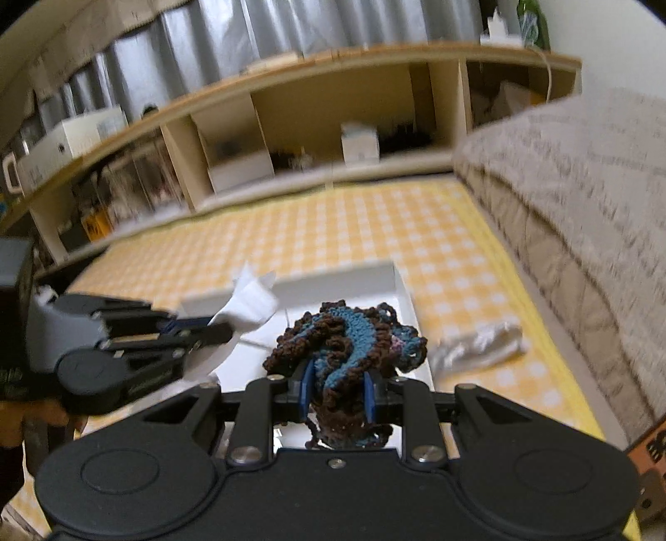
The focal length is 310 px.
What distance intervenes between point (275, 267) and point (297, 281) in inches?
4.50

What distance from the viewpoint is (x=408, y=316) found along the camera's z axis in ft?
1.057

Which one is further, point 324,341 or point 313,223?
point 313,223

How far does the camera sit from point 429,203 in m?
0.550

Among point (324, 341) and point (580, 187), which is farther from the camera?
point (580, 187)

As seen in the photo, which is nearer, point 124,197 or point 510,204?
point 510,204

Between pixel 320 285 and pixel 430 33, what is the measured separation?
84.6 centimetres

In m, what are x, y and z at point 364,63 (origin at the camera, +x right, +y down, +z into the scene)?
(0.051, -0.459, 0.511)

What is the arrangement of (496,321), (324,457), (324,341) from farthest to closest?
(496,321) → (324,341) → (324,457)

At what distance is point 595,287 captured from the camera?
0.250 meters

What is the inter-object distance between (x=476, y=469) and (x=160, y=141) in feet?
2.876

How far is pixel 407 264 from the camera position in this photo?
1.438ft

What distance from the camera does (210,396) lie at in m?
0.088

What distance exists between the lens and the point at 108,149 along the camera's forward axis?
580mm

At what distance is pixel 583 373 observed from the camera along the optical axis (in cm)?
25.0

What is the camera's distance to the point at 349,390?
0.398ft

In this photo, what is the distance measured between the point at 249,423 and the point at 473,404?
0.065m

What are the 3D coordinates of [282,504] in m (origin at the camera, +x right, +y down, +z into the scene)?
(-0.010, 0.040, 0.046)

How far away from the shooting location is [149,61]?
683mm

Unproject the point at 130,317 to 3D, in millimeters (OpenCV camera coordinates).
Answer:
(-156, 22, 193)

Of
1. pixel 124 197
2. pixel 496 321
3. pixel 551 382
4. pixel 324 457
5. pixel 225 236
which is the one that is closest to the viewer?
pixel 324 457

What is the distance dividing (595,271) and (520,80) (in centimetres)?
78.9

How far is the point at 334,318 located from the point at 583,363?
1.008 feet
